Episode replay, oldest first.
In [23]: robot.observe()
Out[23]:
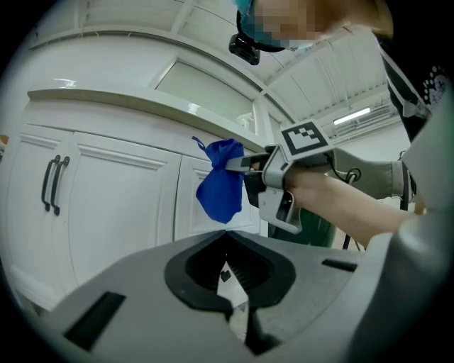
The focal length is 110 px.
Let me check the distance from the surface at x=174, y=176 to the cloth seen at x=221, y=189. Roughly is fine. 12 centimeters
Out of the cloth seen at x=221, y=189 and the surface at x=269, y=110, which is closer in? The cloth seen at x=221, y=189
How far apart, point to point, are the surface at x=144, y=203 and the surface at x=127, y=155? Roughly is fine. 11 centimeters
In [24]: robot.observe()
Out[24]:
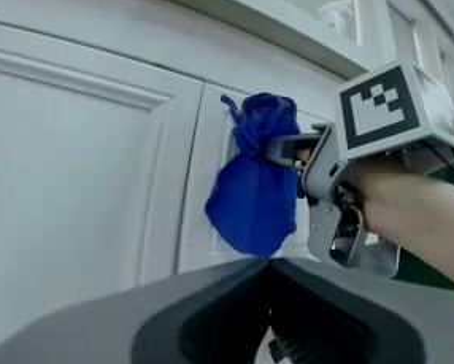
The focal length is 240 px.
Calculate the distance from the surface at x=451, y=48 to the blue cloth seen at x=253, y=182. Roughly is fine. 378 centimeters
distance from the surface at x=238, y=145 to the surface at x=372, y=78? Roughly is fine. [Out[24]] 16 centimeters
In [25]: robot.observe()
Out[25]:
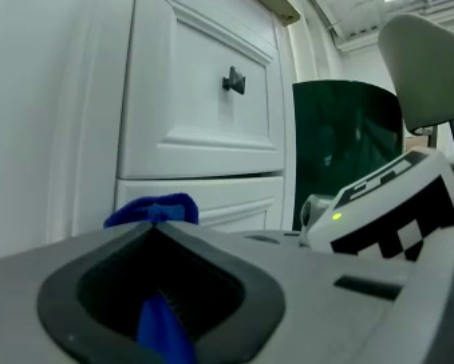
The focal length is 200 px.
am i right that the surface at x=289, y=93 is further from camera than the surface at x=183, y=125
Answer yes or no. Yes
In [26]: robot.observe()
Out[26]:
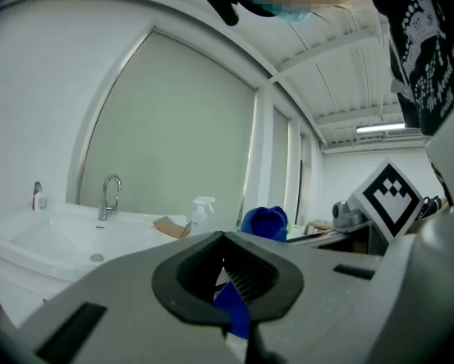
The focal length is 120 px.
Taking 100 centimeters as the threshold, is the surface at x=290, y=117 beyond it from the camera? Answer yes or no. Yes
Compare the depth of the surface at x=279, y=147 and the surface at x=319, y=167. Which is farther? The surface at x=319, y=167
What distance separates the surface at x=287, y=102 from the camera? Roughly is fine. 206 centimeters
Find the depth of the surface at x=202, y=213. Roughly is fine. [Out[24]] 26 centimeters
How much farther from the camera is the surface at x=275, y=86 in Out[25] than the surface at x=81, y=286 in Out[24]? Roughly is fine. 11 centimeters
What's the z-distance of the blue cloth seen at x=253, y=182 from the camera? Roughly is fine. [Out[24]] 25 centimeters
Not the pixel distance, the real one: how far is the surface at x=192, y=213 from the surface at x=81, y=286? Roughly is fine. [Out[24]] 13 centimeters
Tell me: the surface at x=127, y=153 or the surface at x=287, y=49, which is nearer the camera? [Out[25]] The surface at x=127, y=153
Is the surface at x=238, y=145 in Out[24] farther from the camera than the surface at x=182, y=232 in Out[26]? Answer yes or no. No
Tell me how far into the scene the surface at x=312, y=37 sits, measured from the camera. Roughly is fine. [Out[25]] 274 centimeters
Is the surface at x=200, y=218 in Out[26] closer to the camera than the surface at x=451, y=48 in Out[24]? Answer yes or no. Yes
